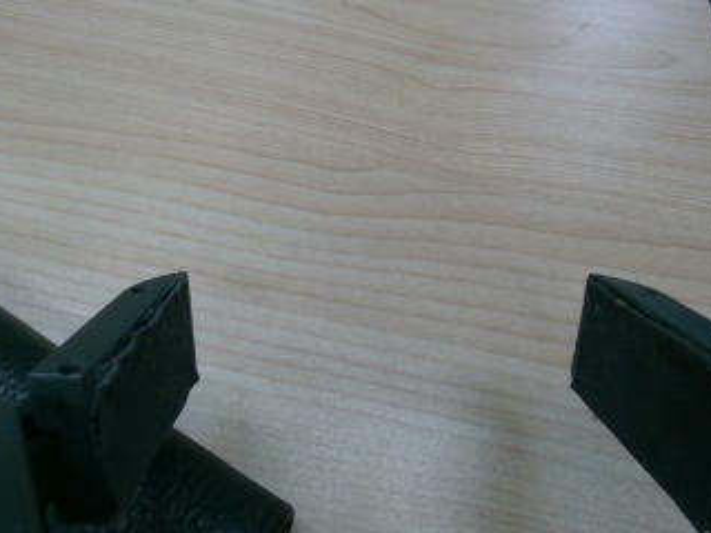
### Estimate the distance from the camera to the spot at pixel (698, 78). In millimetres, please. No need to be exact. Leave out the unit.
191

### Compare the spot at pixel (345, 123) with the spot at pixel (696, 485): which one is closer to the camera?
spot at pixel (696, 485)

### Which lies at the greater depth: the spot at pixel (381, 292) or the spot at pixel (432, 92)?
spot at pixel (432, 92)

### For this image, determine the depth of the spot at pixel (136, 245). In millimetres, please. No need to be exact. Leave out the unit.
139

